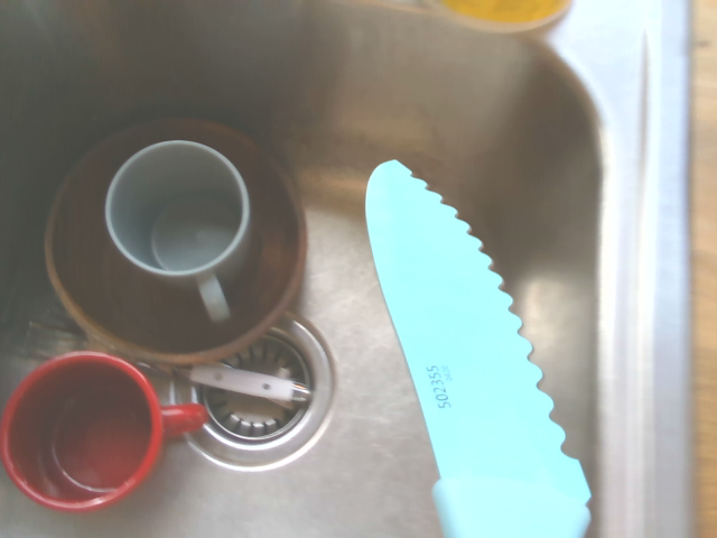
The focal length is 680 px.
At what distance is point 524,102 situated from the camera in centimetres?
40.4

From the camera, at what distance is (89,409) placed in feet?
1.557

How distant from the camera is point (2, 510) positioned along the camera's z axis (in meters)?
0.463

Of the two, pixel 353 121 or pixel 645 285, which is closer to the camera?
pixel 645 285

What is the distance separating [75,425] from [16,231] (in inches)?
5.65

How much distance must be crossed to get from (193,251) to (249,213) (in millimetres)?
88

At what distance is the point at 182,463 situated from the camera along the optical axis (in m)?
0.479

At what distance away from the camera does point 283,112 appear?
1.650 feet

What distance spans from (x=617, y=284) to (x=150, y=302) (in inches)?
12.31

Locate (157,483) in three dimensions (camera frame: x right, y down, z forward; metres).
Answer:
(-0.140, 0.153, 0.474)

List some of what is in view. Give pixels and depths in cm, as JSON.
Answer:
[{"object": "brown bowl", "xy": [168, 325], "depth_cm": 47.8}, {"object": "drain", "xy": [249, 413], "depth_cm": 50.5}]

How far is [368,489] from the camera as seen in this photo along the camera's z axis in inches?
18.98

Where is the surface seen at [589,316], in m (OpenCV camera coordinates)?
(0.114, 0.027, 0.340)

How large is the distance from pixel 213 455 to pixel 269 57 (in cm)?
27.7

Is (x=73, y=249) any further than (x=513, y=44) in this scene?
Yes

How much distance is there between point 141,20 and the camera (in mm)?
432

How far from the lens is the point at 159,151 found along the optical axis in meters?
0.424
